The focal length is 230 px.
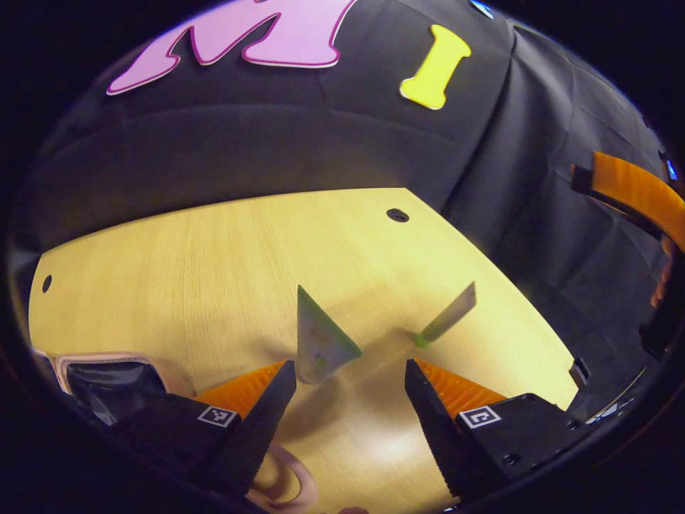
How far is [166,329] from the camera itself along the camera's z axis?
0.690 feet

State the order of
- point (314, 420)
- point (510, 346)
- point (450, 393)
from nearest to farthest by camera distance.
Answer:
point (450, 393) < point (314, 420) < point (510, 346)

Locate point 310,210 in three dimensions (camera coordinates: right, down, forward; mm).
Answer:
(-63, -104, 437)

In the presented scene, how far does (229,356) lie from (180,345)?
0.219ft

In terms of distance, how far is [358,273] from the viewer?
0.345m

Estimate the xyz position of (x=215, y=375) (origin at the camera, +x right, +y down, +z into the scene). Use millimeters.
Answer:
(-142, 146, 191)

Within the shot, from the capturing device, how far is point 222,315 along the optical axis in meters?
0.248

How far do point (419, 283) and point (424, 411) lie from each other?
27.7 cm

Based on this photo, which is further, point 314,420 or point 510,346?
point 510,346

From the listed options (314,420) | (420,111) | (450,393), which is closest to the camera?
(450,393)

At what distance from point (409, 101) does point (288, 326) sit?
1.671 feet

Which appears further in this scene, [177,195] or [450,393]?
[177,195]

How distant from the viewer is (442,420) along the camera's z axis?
71mm

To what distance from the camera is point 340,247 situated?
37.9 centimetres

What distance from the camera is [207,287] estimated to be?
272 millimetres

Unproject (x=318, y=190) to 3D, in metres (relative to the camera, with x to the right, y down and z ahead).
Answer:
(-0.054, -0.169, 0.489)

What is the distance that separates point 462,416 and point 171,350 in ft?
0.955

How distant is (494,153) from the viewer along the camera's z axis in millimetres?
563

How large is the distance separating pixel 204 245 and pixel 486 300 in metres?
0.495

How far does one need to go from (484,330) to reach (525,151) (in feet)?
2.258

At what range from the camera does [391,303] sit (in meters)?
0.314

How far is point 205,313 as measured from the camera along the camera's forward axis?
0.243 m
